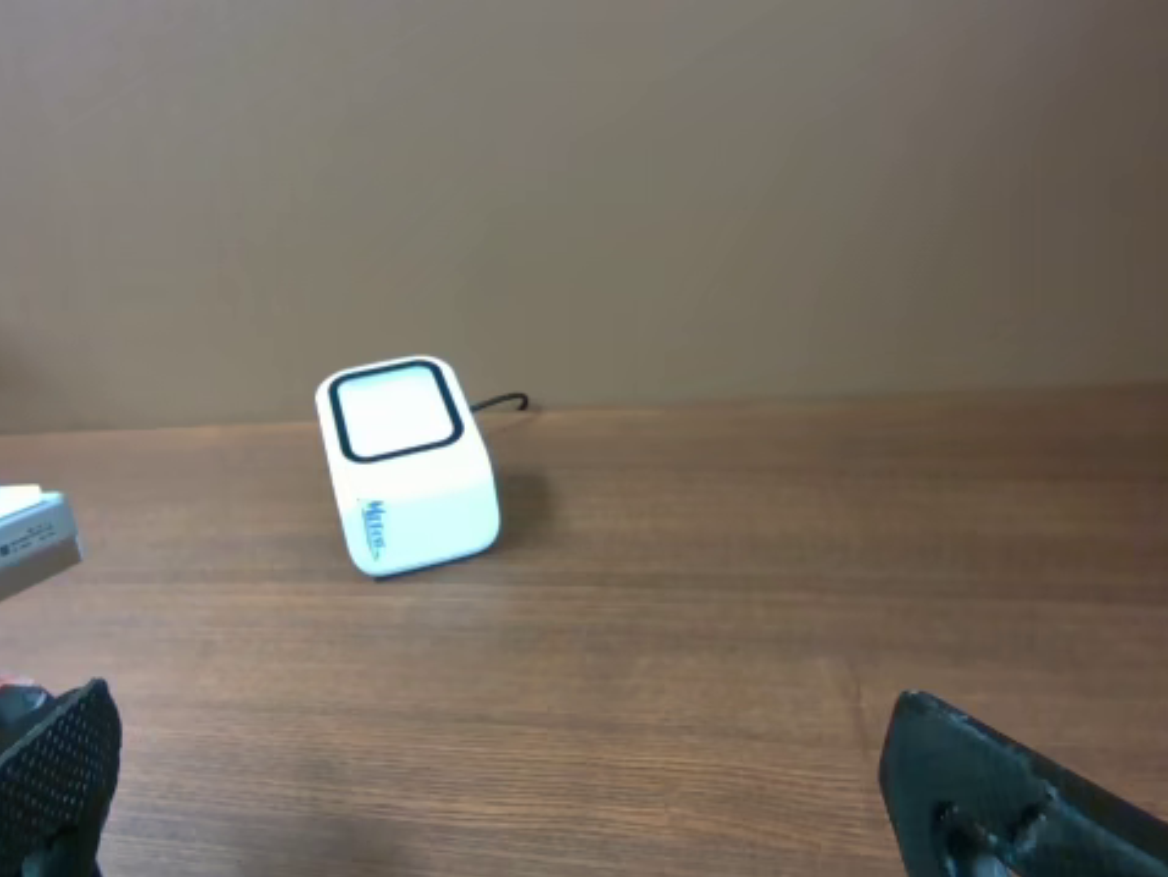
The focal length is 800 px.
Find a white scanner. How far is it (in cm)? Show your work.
Position in the image: (401, 436)
Edges: (333, 479), (484, 449)
Size in the image = sqrt((484 - 333)^2 + (479 - 449)^2) = 154 px
Actual size: about 8.6 cm
Distance = focal length * actual size / size in the image = 800 * 8.6 / 154 = 44.7 cm
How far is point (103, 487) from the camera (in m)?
0.61
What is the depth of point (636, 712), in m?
0.34
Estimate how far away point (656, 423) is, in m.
0.59
